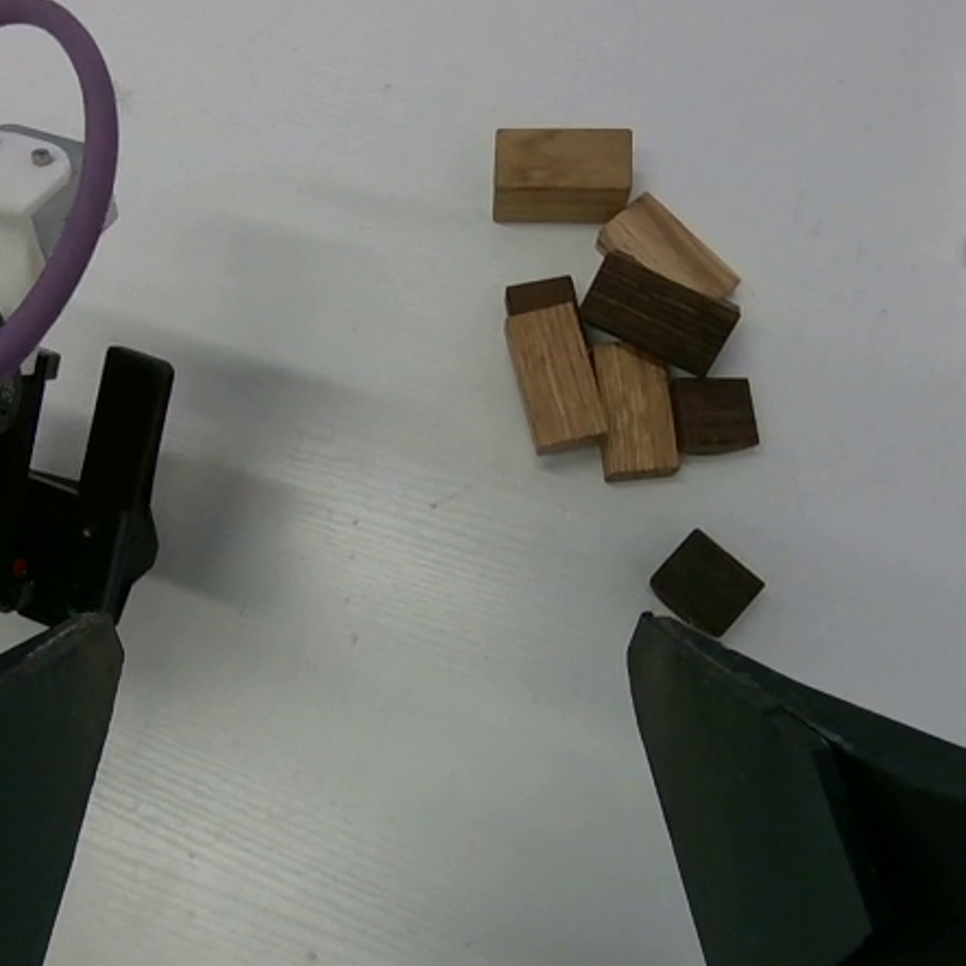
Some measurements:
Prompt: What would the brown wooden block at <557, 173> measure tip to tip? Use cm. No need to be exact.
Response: 6 cm

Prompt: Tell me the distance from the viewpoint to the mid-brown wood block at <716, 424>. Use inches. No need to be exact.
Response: 14 in

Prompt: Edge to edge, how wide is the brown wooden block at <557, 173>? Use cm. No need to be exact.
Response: 4 cm

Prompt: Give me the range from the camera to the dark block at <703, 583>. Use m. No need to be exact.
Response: 0.34 m

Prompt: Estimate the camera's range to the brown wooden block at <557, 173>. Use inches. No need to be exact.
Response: 15 in

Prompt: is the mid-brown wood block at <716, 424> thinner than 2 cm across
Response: No

